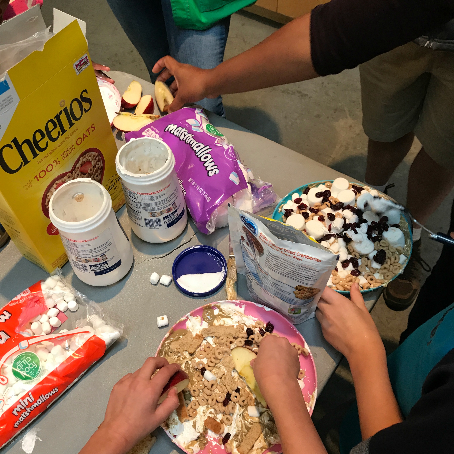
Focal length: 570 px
**Question:** If you stretched a string from the surface at (317,252) straight to the blue plastic lid seen at (199,266), how long would it be?
A. 51 cm
B. 111 cm
C. 23 cm
**Answer:** C.

**Question:** How far off is the white plastic jar seen at (151,189) from whoever took this picture?
A. 76 cm
B. 114 cm
**Answer:** A.

**Question:** what is distance between the graham cracker piece seen at (220,331) and the brown shoe seen at (406,282)
A. 145 cm
B. 68 cm
**Answer:** B.

**Question:** Identify the one closer to the camera: the graham cracker piece seen at (220,331) or the brown shoe seen at (406,282).
A. the brown shoe
B. the graham cracker piece
**Answer:** B.

**Question:** What's the camera depth reading for the sliced apple seen at (247,369)?
A. 30 cm
B. 119 cm
C. 48 cm
D. 75 cm
**Answer:** D.

**Question:** Along the viewing direction, how far away is the blue plastic lid?
A. 85 cm
B. 174 cm
C. 42 cm
D. 354 cm
**Answer:** A.

**Question:** Who is nearer to the camera, the purple marshmallow bag seen at (208,168) or the surface at (281,135)?
A. the purple marshmallow bag seen at (208,168)
B. the surface at (281,135)
**Answer:** A.

**Question:** From where this photo was taken, how far away is the surface at (317,252)?
A. 32 cm
B. 68 cm
**Answer:** B.

